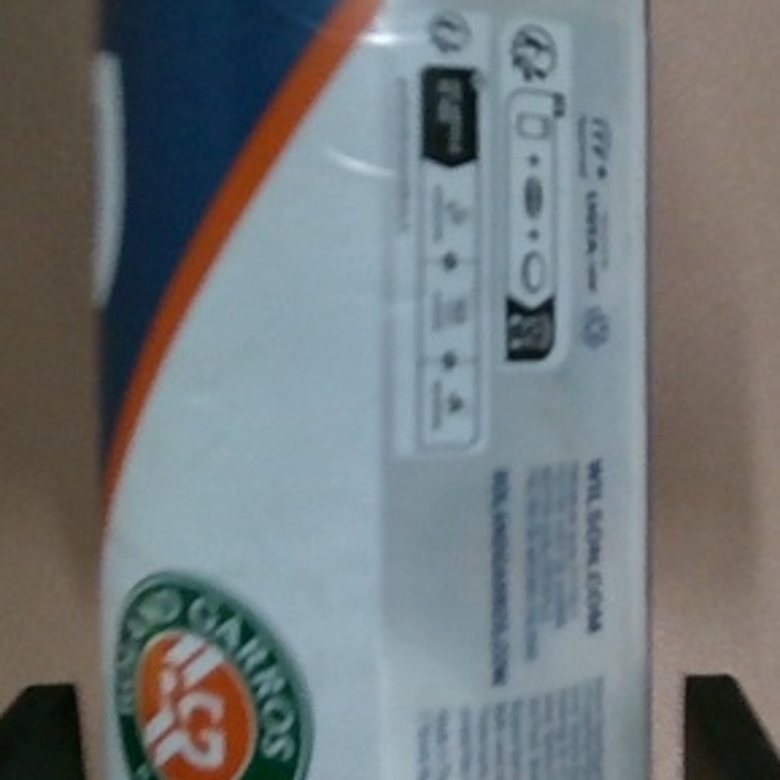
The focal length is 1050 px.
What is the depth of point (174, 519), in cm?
11.6
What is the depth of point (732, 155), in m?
0.186
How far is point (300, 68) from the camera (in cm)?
11.2
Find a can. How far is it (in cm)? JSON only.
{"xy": [373, 63], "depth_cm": 11.1}
